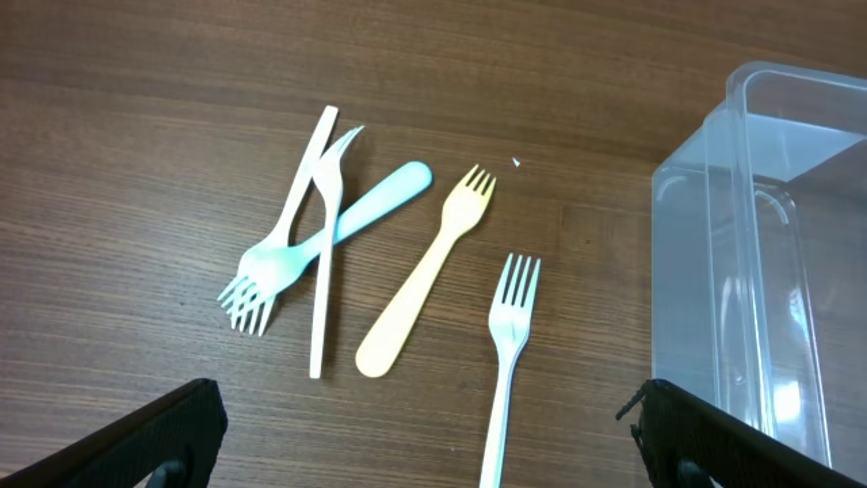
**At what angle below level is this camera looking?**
About 70 deg.

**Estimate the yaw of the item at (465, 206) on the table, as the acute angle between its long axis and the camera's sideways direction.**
About 61 deg.

